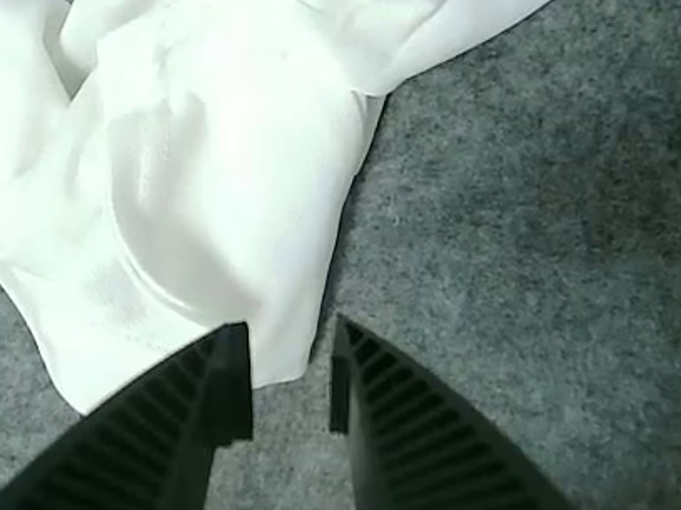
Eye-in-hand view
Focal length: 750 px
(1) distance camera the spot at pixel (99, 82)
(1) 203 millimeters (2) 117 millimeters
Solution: (1) 203 millimeters
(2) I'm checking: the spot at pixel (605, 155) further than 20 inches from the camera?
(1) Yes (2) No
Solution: (2) No
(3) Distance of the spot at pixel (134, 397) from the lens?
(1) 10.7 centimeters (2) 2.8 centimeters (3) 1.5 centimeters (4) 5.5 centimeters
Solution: (1) 10.7 centimeters
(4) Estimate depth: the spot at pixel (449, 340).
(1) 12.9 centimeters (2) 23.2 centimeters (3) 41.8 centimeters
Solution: (2) 23.2 centimeters
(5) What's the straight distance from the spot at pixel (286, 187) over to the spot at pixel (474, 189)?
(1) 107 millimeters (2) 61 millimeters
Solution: (2) 61 millimeters
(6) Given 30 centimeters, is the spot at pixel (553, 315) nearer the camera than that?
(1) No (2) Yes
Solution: (2) Yes
